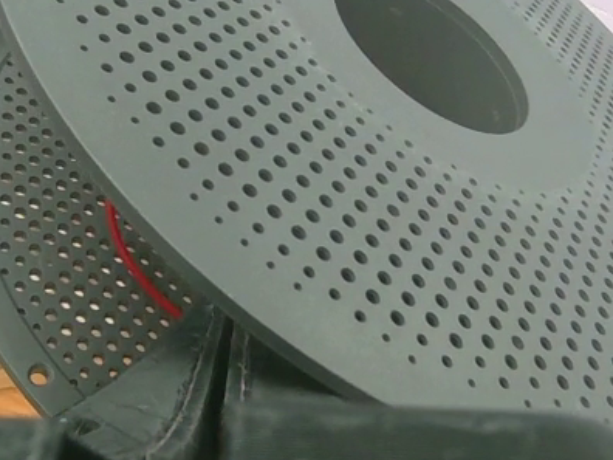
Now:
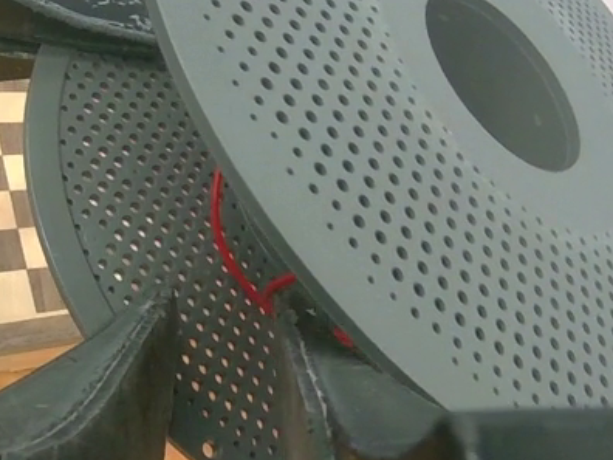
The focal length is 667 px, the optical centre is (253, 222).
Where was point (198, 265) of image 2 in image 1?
moved
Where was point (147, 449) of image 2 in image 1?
on the gripper
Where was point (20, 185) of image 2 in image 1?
hidden
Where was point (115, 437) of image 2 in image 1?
on the gripper
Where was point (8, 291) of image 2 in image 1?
out of view
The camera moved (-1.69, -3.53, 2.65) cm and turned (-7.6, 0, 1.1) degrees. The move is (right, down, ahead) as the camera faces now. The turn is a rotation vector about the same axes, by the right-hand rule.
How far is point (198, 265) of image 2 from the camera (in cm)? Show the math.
In image 1: it moved, so can't triangulate
Estimated depth ≈ 15.5 cm
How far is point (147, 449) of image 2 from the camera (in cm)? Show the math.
In image 1: it moves with the camera, so can't triangulate
Estimated depth ≈ 11.8 cm
